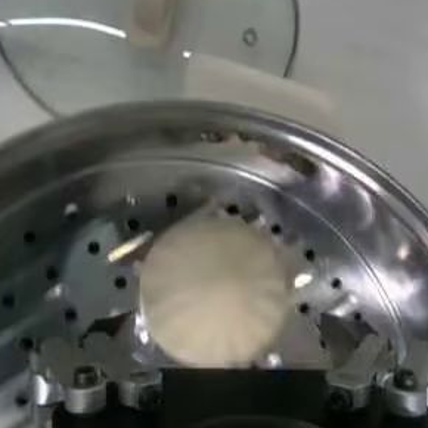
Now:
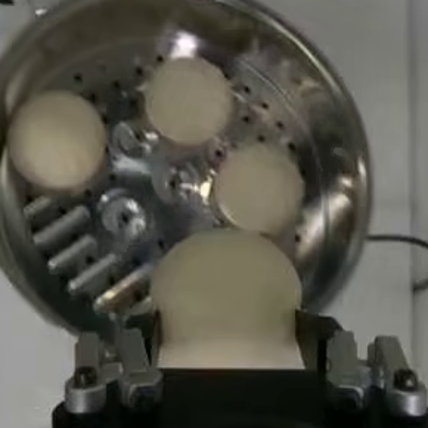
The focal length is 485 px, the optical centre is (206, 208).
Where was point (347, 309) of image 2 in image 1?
out of view
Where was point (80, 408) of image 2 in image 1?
on the gripper
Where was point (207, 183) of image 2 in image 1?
out of view
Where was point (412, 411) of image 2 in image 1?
on the gripper
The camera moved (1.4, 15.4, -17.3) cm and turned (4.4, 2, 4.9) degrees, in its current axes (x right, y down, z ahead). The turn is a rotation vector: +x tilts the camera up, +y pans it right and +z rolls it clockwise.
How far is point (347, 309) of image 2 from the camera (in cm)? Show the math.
Same point in image 1: out of view, so can't triangulate
Depth by eye ~ 56.4 cm
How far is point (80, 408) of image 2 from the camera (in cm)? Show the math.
Same point in image 1: it moves with the camera, so can't triangulate
Depth by eye ~ 13.9 cm
